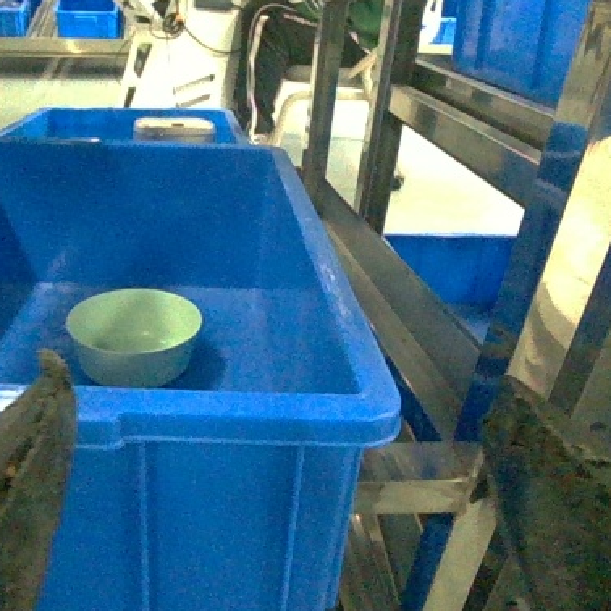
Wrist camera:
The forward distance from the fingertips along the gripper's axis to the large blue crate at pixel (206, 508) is 11.1 cm.
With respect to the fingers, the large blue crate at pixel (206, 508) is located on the left.
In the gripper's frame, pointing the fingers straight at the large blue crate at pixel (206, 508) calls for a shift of 1.9 cm left and 17.4 cm down.
